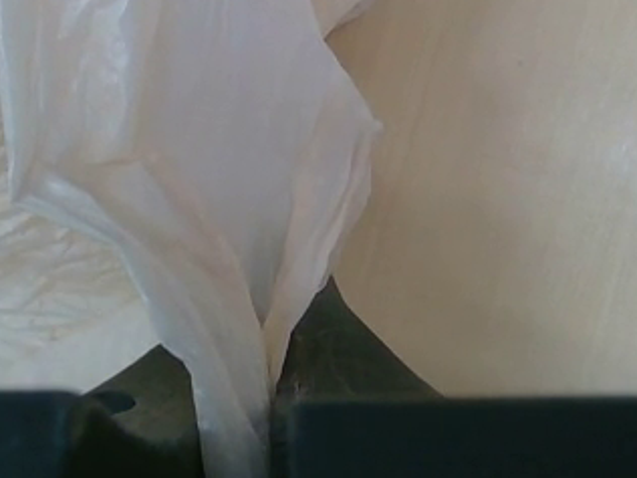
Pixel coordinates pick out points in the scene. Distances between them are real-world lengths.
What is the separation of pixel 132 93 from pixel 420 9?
0.498 feet

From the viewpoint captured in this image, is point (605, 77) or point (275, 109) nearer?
point (275, 109)

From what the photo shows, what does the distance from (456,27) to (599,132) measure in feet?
0.16

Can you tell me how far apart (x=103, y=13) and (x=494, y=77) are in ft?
0.49

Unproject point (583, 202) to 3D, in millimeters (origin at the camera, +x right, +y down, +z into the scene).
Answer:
(72, -10, 218)

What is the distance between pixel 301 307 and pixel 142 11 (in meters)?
0.04

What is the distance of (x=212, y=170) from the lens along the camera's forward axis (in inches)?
3.96

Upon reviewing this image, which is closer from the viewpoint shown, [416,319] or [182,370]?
[182,370]

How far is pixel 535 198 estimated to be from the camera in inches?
8.70

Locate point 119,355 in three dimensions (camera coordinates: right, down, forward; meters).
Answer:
(-0.056, 0.032, 0.228)

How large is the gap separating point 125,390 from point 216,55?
0.145ft

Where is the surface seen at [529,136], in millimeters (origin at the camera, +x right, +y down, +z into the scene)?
(59, -29, 221)

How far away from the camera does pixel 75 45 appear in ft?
0.32

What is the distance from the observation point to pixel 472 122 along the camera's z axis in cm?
22.5

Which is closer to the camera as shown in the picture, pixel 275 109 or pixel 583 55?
pixel 275 109

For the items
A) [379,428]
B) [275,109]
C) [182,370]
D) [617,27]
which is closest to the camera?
[379,428]

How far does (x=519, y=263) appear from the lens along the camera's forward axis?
8.76 inches

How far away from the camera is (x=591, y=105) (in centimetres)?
21.6

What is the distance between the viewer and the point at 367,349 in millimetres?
93

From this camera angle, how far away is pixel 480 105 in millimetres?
225

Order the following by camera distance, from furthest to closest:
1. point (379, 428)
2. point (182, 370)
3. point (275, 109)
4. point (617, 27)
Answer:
point (617, 27)
point (275, 109)
point (182, 370)
point (379, 428)

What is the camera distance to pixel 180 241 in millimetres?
94
